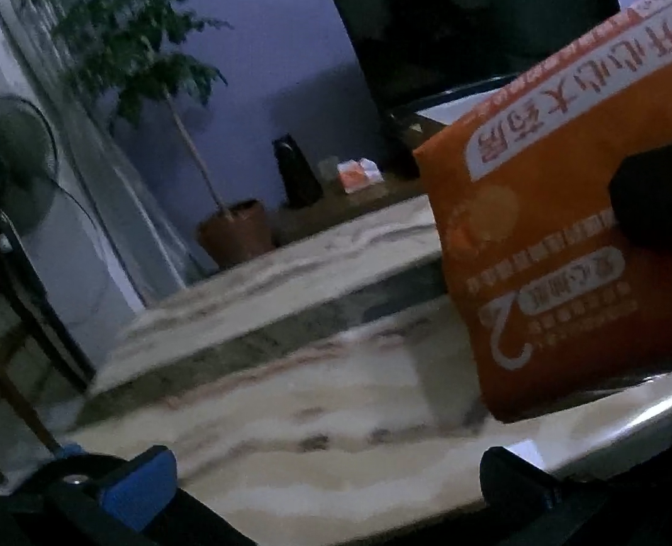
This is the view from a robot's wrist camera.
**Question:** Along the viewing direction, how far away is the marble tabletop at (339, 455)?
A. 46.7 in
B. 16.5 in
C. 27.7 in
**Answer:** B

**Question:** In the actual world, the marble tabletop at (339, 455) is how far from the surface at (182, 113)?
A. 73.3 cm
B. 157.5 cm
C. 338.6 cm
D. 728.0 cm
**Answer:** B

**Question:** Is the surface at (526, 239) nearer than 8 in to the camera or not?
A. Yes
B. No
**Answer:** A

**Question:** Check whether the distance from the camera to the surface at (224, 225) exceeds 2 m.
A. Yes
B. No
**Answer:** B

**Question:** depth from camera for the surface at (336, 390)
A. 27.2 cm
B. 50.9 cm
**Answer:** B

